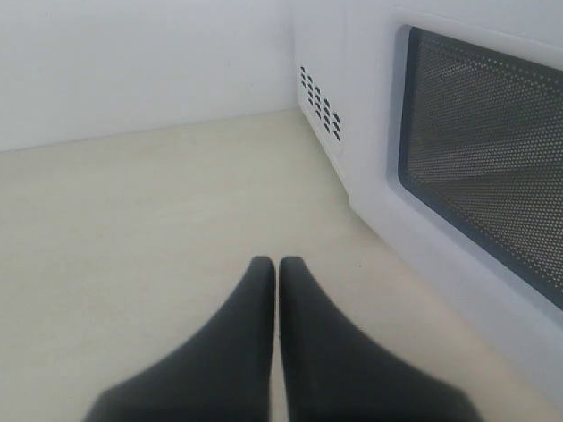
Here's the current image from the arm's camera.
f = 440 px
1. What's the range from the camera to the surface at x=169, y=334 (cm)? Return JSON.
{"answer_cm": 34.7}
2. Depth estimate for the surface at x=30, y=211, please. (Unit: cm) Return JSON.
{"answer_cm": 51.1}
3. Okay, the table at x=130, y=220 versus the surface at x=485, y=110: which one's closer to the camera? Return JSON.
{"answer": "surface at x=485, y=110"}
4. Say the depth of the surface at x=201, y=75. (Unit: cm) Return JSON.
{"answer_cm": 62.1}
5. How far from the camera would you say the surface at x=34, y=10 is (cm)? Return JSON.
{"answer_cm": 53.2}
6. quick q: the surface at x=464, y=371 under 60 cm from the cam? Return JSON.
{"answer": true}
